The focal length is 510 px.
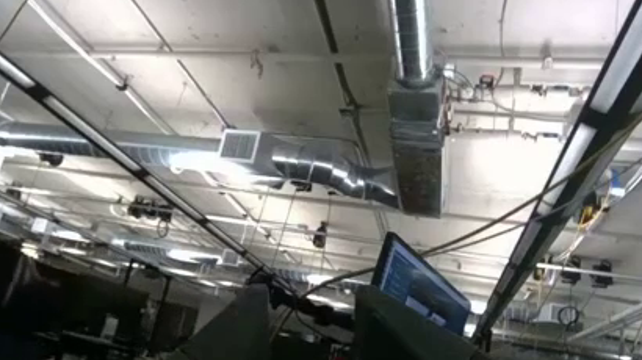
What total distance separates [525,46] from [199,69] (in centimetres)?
203.6

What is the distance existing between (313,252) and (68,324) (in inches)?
101.92

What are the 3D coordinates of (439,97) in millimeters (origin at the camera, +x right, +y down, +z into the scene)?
(609, -425, 2779)

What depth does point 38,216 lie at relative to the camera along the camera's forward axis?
5252 millimetres

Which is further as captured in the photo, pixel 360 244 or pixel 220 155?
pixel 360 244

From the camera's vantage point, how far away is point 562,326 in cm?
525.6

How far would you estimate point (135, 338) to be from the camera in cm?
470.8

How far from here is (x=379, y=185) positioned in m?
4.034

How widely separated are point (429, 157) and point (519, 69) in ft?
2.331

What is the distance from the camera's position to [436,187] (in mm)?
3630

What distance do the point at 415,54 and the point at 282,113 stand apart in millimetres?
1521

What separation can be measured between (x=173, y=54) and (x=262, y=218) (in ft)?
7.985

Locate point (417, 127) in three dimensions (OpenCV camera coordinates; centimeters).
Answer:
(54.8, -29.8, 305.1)

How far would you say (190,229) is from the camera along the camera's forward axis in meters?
5.425

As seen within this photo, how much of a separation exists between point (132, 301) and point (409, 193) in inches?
116.79

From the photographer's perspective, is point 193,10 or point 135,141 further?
point 135,141

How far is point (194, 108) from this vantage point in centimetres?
401.2

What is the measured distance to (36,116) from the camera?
14.909ft

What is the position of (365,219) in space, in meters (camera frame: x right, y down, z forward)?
(0.450, 0.425, 5.366)

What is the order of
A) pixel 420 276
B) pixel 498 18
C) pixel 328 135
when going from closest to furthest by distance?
1. pixel 420 276
2. pixel 498 18
3. pixel 328 135

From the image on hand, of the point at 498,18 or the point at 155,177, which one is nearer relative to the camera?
the point at 498,18

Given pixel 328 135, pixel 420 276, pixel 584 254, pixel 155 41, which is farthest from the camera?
pixel 584 254

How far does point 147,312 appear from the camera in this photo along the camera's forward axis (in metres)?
4.944
